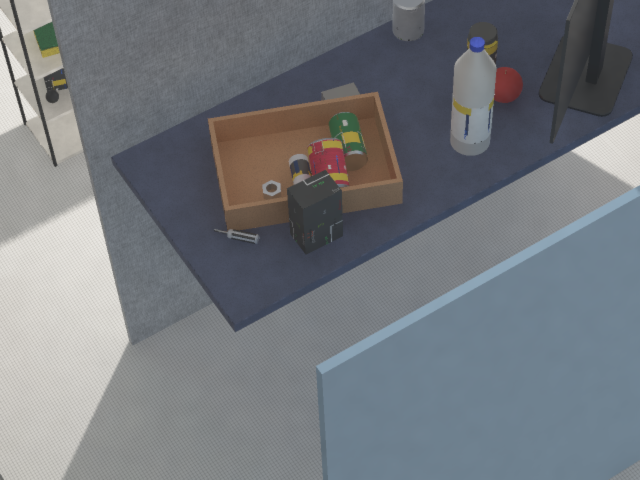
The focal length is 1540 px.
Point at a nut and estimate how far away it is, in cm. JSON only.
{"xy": [271, 186], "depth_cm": 332.2}
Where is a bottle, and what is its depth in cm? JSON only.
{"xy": [473, 100], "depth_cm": 322.9}
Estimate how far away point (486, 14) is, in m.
3.630
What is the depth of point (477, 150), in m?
3.363
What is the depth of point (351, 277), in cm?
434.5
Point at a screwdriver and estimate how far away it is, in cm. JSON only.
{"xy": [240, 235], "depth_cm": 323.8}
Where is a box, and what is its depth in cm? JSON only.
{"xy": [315, 211], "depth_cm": 313.1}
